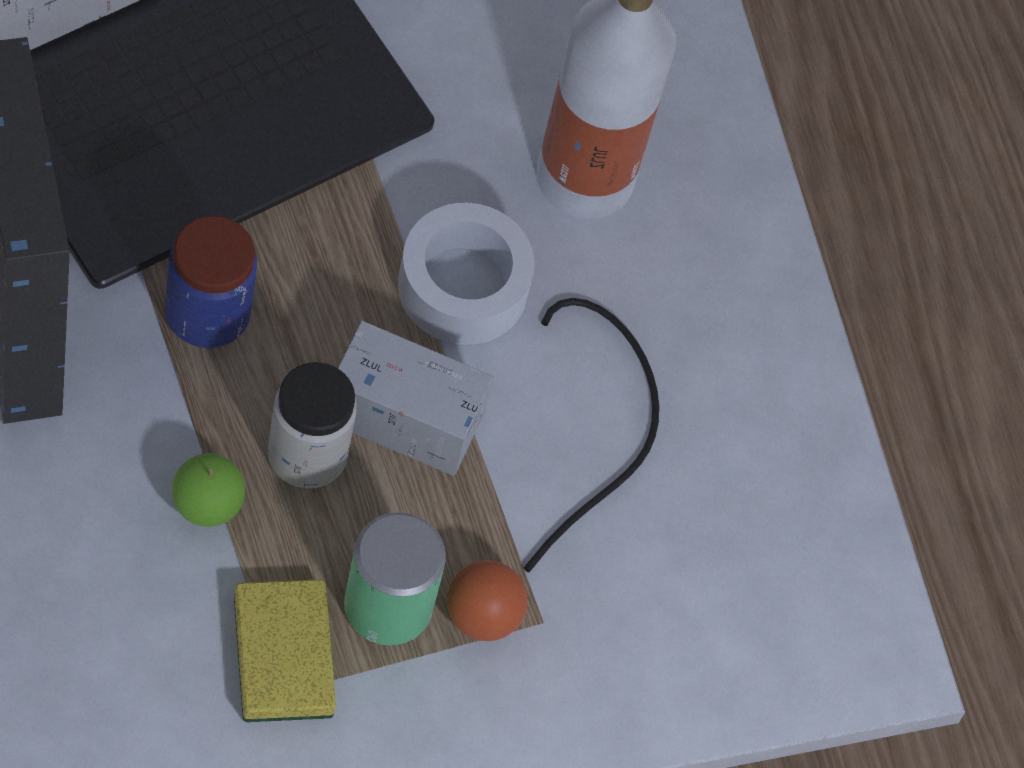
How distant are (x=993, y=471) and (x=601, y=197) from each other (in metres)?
0.895

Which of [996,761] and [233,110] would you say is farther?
[996,761]

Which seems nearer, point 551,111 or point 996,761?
point 551,111

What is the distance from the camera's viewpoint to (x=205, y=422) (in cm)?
332.3

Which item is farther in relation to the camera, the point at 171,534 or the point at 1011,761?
the point at 1011,761

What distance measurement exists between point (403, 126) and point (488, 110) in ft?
0.272

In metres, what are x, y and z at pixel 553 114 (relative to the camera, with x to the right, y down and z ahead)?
(0.036, -0.231, 3.372)

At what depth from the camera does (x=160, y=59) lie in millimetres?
3466

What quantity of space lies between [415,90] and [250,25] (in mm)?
158

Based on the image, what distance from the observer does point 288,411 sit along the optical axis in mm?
3210

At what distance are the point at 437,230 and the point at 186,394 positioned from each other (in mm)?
258

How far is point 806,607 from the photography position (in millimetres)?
3315

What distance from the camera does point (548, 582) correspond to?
3297mm

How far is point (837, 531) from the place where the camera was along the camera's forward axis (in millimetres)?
3351

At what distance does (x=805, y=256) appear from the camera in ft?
11.382

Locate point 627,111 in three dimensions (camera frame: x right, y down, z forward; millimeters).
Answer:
(97, -228, 3298)

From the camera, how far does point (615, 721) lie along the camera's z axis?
324.7 centimetres
